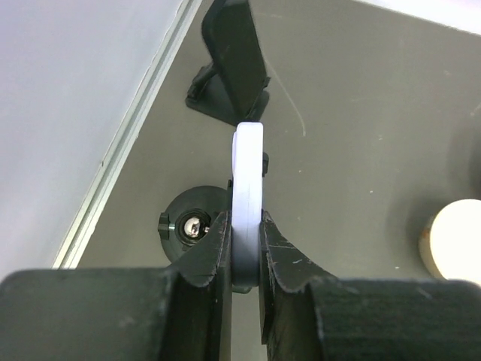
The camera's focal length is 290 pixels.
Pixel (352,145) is 0.000 m above the work surface.
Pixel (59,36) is 0.140 m above the work surface.
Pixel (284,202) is 0.000 m above the work surface.
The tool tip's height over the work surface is 0.256 m.
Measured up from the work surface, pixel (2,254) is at 0.051 m.
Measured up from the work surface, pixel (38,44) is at 0.155 m.
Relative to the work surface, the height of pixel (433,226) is 0.061 m.
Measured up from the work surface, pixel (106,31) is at 0.087 m.
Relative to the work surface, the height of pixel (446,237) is 0.061 m.
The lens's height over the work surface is 0.404 m.
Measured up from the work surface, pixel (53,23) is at 0.153 m.
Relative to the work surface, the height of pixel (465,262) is 0.060 m.
